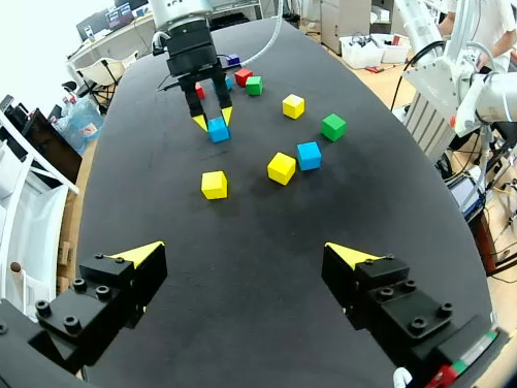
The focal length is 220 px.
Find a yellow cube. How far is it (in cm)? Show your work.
Pixel: (282, 166)
Endpoints: (275, 180), (288, 155)
Apparent size = sqrt((288 - 275)**2 + (180 - 155)**2) = 28 px
Physical size ~ 4.0 cm
Distance from the camera = focal length * physical size / apparent size = 220 * 4.0 / 28 = 31.4 cm
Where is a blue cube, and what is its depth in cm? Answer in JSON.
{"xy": [310, 157], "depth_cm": 30.5}
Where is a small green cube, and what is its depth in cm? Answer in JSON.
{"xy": [255, 82], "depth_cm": 43.8}
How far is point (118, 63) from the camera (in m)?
1.558
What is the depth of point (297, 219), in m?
0.286
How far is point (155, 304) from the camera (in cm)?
24.2
